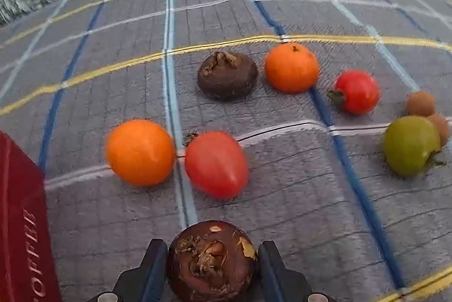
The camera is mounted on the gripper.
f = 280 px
- If the dark mangosteen at (211, 265) were nudged slightly to the left from the camera's view, would the dark mangosteen at (211, 265) and the green fruit at (410, 144) end up closer together or further apart?
a: further apart
b: closer together
- a
- Would it be false to say the green fruit at (410, 144) is to the right of the red tomato at (216, 164) from the camera's view?
a: yes
b: no
- b
